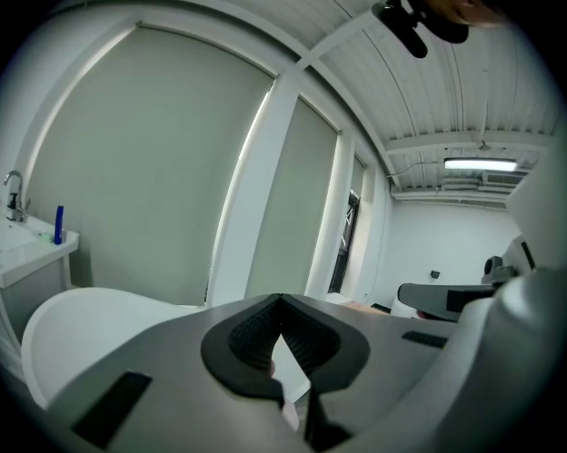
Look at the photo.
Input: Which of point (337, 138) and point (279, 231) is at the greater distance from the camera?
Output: It's point (337, 138).
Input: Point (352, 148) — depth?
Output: Estimated at 1.43 m.
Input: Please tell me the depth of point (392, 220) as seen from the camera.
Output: I'd say 2.59 m.
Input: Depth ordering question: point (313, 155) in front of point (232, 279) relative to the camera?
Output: nope
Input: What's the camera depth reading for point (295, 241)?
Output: 1.28 m.
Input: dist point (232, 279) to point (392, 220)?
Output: It's about 3.28 m.
